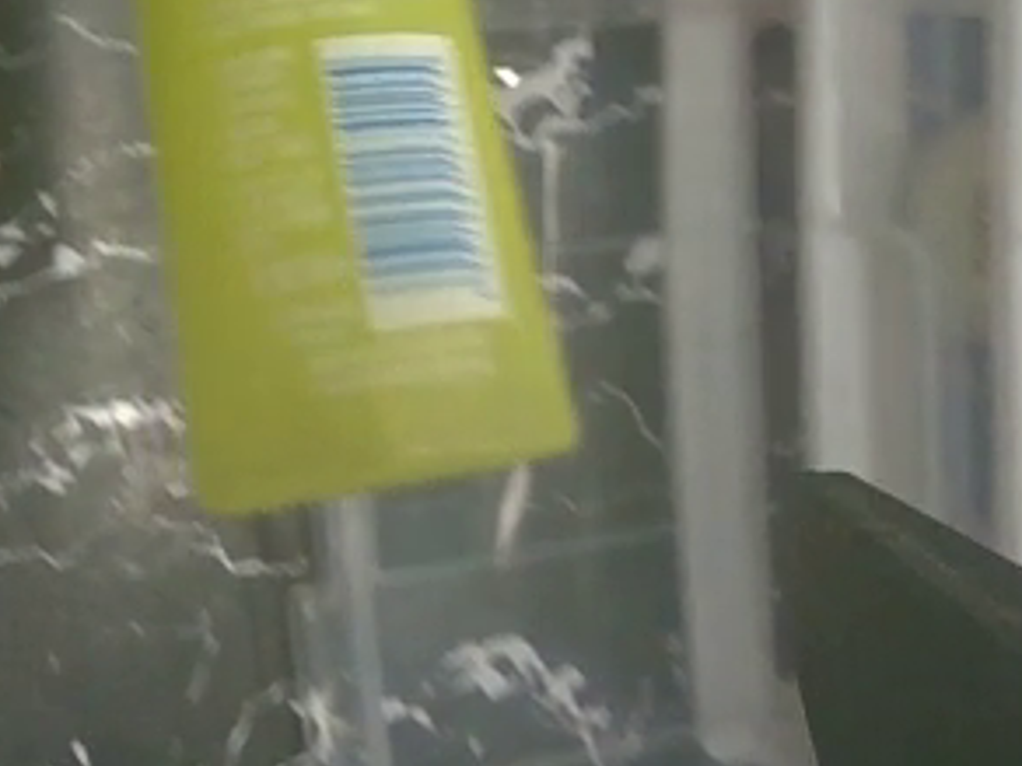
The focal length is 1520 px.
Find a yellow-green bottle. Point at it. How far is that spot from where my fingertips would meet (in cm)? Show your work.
Where the fingertips would meet: at (358, 507), depth ≈ 14.9 cm
Yellow-green bottle: at (369, 348), depth ≈ 17.0 cm
Ahead = object depth - fingertip depth = 17.0 - 14.9 = 2.1 cm
Right of the fingertips ≈ 0.1 cm
Down from the fingertips ≈ -1.5 cm
Distance = √(ahead² + right² + down²) = √(2.1² + 0.1² + (-1.5)²) = 2.6 cm
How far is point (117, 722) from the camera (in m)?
0.387
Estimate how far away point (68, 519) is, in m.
0.380
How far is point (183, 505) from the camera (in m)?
0.389
